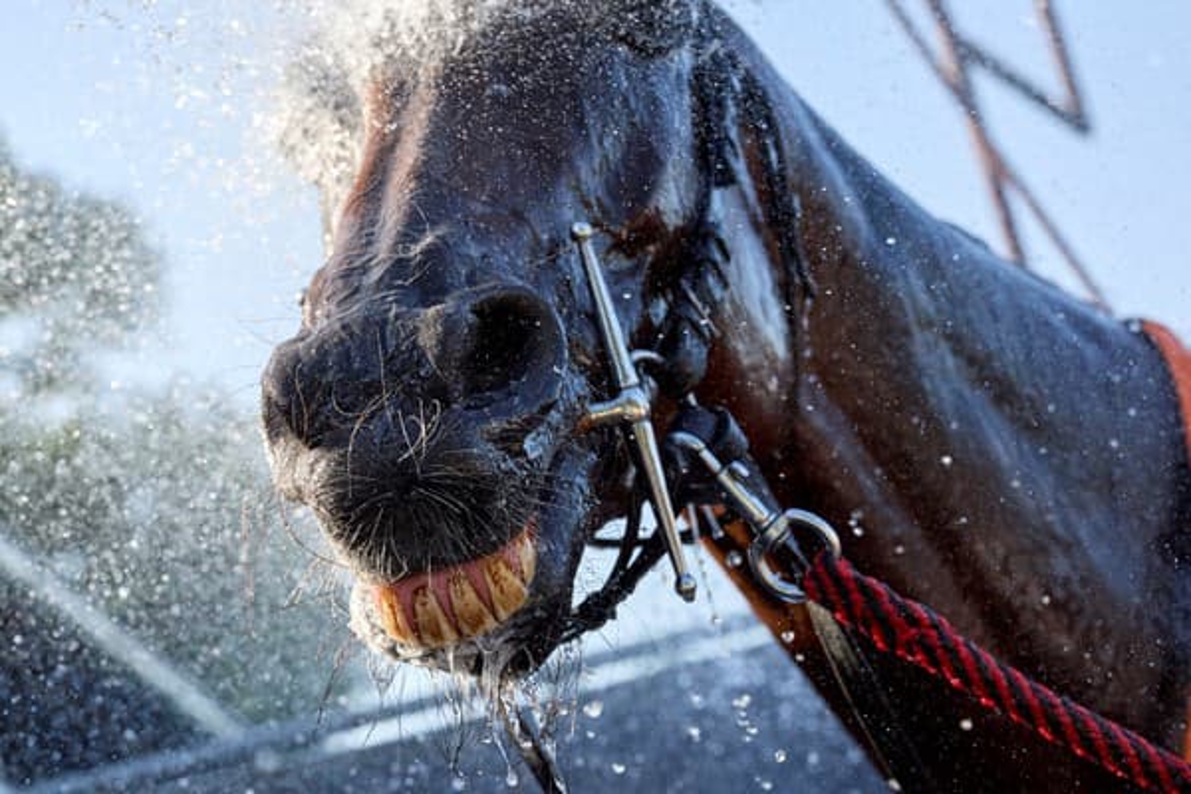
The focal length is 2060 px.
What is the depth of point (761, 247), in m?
0.910
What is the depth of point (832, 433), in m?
0.910
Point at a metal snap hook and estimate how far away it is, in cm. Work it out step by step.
Position in the image: (787, 538)
Opposite edges: (763, 586), (814, 515)
Size in the image = √((814 − 763)² + (586 − 515)²) = 87 px
Real size ≈ 3.7 cm
Distance from the camera = focal length × real size ÷ size in the image = 2060 × 3.7 ÷ 87 = 87.6 cm
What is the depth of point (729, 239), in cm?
88.0
